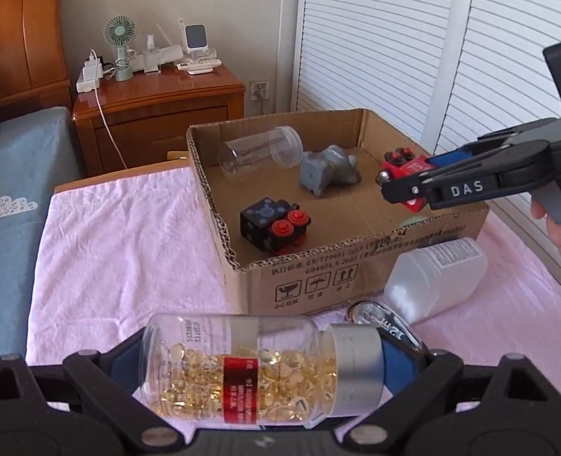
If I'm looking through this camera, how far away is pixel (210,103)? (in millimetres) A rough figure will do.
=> 927 mm or so.
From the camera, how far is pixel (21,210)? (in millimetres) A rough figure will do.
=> The camera is 516 mm from pixel (21,210).
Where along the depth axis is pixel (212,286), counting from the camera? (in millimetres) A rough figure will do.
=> It's roughly 314 mm from the lens.
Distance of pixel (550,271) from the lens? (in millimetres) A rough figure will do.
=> Approximately 514 mm.
